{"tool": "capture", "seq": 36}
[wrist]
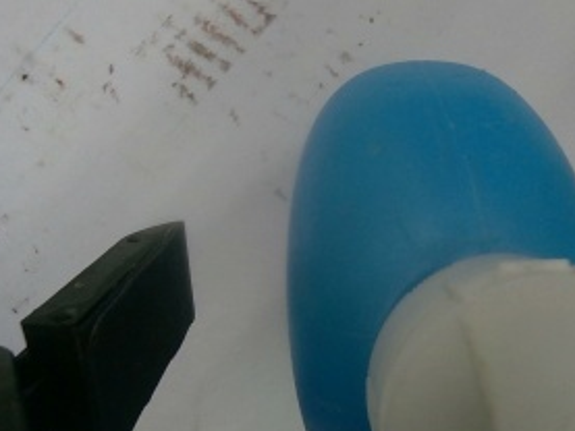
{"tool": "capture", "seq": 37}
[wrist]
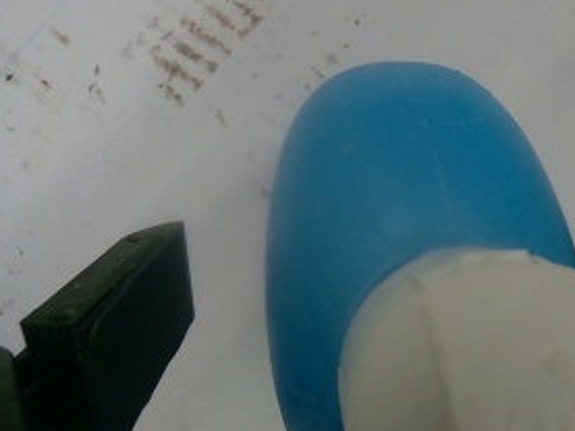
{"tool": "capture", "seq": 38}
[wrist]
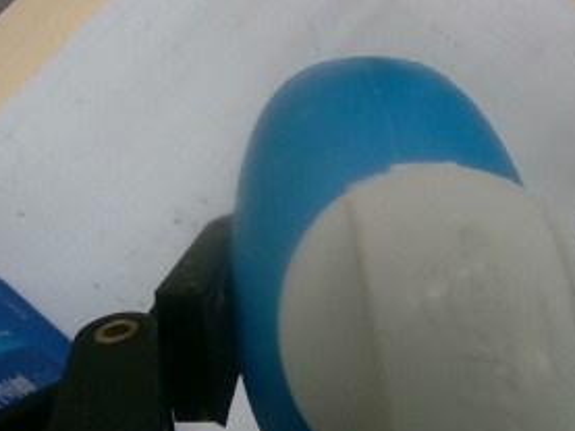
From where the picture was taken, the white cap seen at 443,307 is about 0.053 m away.
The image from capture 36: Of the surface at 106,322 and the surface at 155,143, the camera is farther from the surface at 155,143.
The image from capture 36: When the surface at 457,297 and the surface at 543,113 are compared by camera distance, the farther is the surface at 543,113.
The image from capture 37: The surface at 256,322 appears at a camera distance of 0.234 m.
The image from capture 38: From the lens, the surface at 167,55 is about 0.459 m away.
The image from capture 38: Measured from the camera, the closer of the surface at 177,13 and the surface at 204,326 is the surface at 204,326.
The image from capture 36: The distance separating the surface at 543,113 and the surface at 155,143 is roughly 0.198 m.
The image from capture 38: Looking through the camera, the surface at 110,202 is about 0.445 m away.
